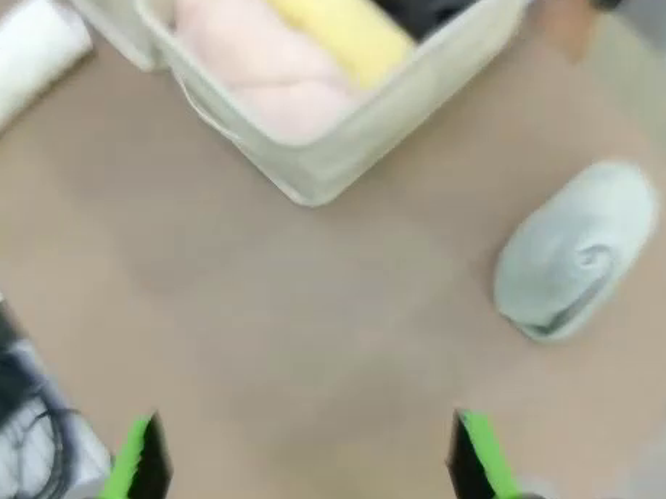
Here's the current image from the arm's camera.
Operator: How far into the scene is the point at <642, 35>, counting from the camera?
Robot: 1.494 m
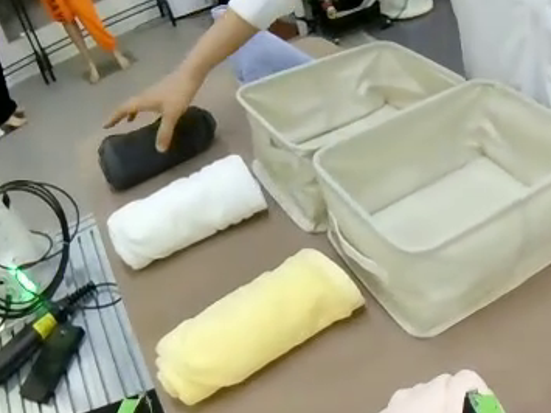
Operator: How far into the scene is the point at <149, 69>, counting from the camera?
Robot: 3.572 m
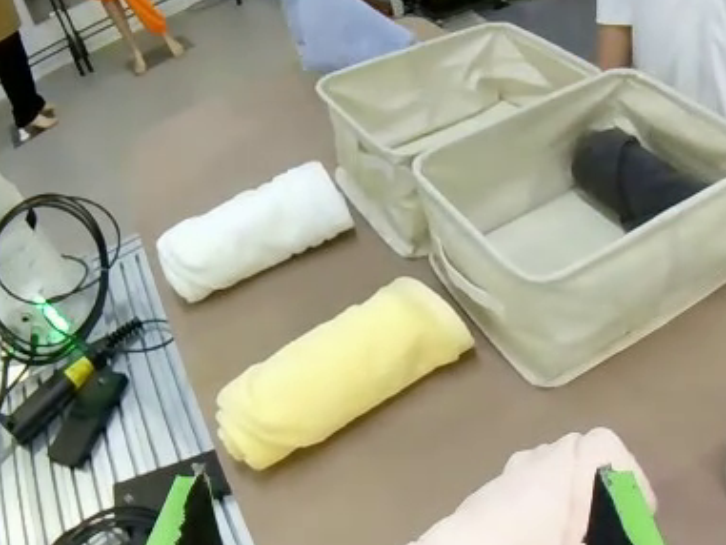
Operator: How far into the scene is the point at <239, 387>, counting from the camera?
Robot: 0.577 m
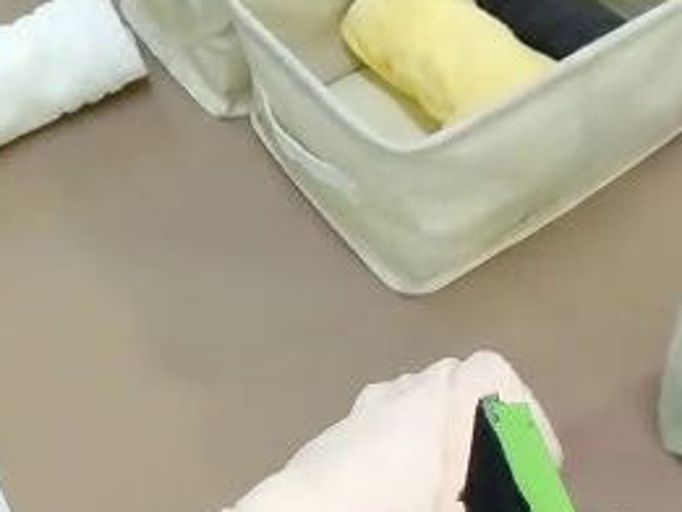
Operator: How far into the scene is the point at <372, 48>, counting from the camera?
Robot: 0.693 m
